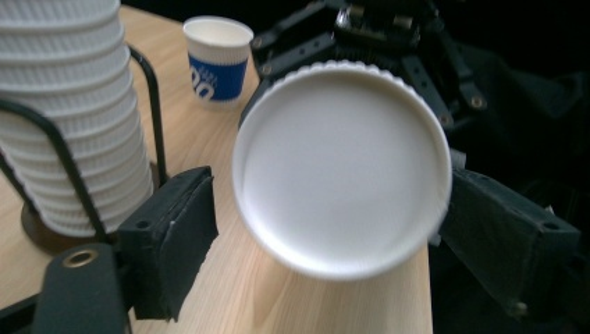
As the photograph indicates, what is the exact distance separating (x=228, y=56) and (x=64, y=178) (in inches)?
8.67

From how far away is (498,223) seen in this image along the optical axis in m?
0.072

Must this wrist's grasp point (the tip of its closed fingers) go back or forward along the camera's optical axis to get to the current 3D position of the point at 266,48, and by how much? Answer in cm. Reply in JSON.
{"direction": "forward", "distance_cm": 6.4}

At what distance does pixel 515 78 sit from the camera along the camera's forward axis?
0.893 feet

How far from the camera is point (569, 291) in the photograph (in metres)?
0.061

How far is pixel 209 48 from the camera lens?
0.334 m

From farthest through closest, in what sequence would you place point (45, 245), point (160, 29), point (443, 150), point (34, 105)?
point (160, 29), point (45, 245), point (34, 105), point (443, 150)

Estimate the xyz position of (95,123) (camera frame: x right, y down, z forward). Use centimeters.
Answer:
(-11.4, -2.5, 17.0)

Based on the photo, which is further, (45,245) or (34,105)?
(45,245)

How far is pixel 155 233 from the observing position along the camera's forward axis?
0.064 metres

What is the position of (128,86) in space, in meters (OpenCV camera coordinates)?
(-0.102, -0.049, 0.184)

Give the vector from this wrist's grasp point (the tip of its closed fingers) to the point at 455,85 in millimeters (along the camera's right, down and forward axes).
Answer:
(78, -52, 51)

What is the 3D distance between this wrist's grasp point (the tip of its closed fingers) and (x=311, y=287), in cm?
15.2

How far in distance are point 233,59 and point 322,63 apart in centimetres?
20.5

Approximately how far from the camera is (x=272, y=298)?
225mm

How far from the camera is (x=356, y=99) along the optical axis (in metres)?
0.087

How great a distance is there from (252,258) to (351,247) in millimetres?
170

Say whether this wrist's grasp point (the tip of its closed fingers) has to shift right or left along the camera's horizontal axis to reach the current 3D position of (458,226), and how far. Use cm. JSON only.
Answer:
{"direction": "right", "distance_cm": 3.8}

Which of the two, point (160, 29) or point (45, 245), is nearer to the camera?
point (45, 245)

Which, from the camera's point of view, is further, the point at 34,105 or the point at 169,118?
the point at 169,118

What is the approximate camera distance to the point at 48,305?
0.049 metres

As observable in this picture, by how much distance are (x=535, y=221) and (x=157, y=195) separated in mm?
88

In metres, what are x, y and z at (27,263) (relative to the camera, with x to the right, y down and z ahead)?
(-0.187, 0.067, 0.209)

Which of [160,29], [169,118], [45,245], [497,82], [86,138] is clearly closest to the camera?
[86,138]

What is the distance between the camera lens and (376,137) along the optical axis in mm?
89

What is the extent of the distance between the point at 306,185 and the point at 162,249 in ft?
0.185
